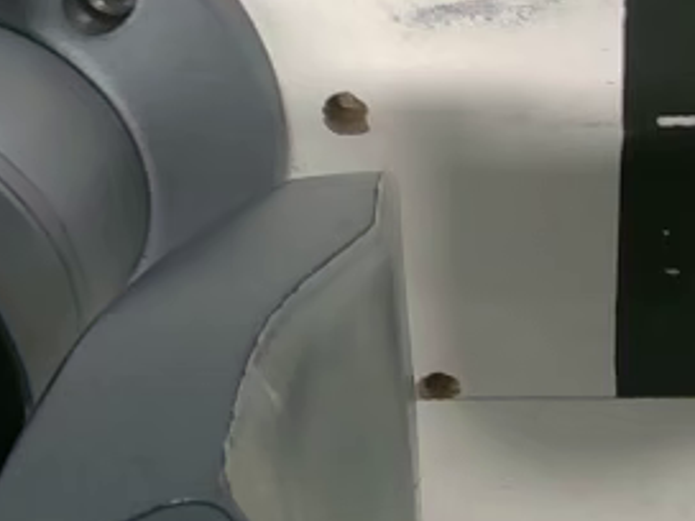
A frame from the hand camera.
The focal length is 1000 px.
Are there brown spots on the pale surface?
Yes, there are two.
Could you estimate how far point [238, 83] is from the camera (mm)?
179 mm
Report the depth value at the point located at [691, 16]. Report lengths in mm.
173 mm
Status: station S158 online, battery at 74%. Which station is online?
The station online is S158.
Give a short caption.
A robot gripper is seen close up over a light surface with two small brown marks.
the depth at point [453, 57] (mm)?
183 mm
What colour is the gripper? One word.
Grey
